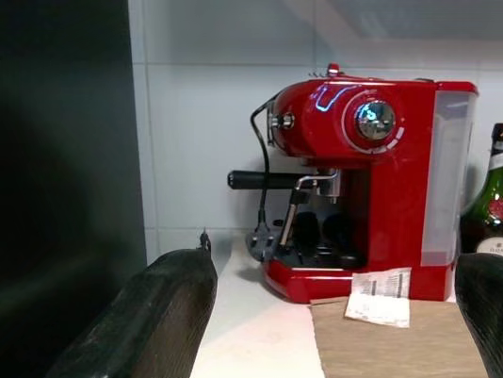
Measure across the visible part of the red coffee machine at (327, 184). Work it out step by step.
True span: about 31.6 cm
Endpoints: (230, 171), (461, 203)
Apparent span = sqrt((461 - 230)^2 + (203 - 171)^2) = 233 px
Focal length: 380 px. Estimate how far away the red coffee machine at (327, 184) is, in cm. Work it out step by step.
Distance = focal length * true span / apparent span = 380 * 31.6 / 233 = 51.5 cm
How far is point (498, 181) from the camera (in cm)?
60.0
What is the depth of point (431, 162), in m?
0.461
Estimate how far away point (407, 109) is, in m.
0.443
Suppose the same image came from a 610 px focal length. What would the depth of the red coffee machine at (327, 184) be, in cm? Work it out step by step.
Distance = focal length * true span / apparent span = 610 * 31.6 / 233 = 82.7 cm
